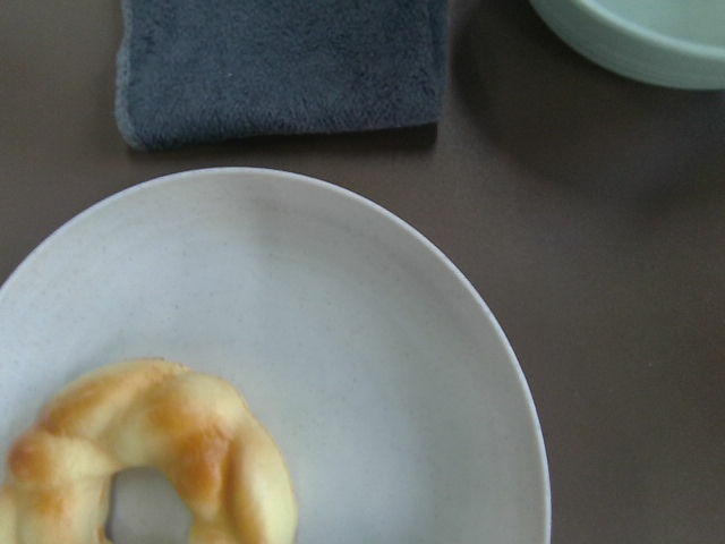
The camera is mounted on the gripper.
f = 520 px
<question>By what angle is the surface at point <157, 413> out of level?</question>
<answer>17°</answer>
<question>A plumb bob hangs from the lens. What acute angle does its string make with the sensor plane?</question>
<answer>78°</answer>
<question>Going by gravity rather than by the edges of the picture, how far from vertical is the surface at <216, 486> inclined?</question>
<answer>74°</answer>
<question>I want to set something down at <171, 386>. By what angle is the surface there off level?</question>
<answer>47°</answer>
